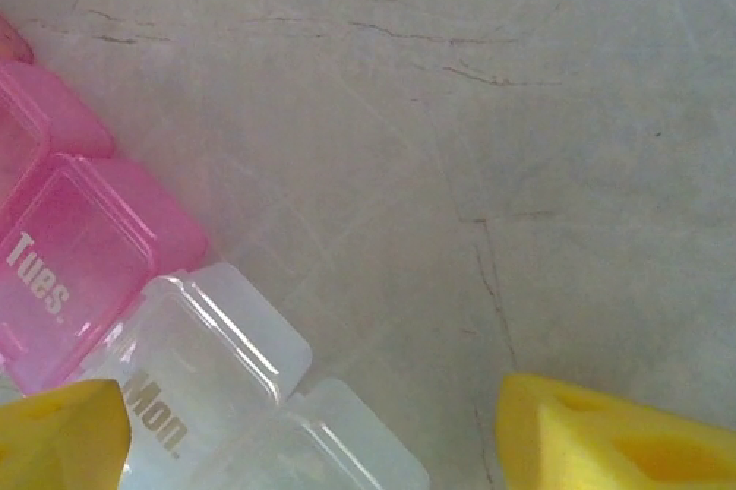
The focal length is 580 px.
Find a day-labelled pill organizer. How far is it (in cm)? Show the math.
Pixel: (205, 360)
Edge pixels: (112, 329), (226, 443)
Size in the image = √((226 - 112)² + (443 - 329)²) = 161 px
True size ≈ 2.7 cm
Depth = focal length × true size / size in the image = 580 × 2.7 / 161 = 9.7 cm
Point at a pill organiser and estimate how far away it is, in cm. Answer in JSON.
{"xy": [94, 228], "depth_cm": 9.5}
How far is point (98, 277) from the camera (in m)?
0.095
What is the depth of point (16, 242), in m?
0.101
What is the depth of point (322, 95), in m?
0.106
